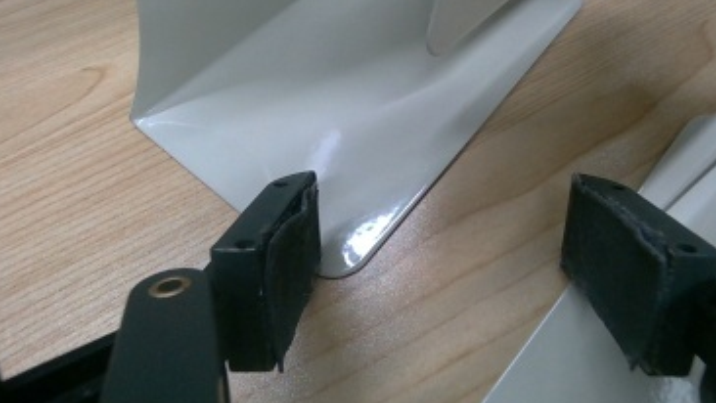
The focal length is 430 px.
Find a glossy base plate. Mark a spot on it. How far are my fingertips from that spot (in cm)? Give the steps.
Where the fingertips would meet: at (440, 204), depth ≈ 11.2 cm
Glossy base plate: at (378, 122), depth ≈ 12.7 cm
Forward = object depth − fingertip depth = 12.7 − 11.2 = 1.5 cm
Right of the fingertips ≈ -1.7 cm
Down from the fingertips ≈ -2.4 cm
Total distance = √(forward² + right² + down²) = √(1.5² + (-1.7)² + (-2.4)²) = 3.3 cm
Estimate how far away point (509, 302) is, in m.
0.10
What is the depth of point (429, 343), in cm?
9.5
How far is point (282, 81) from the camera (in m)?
0.14
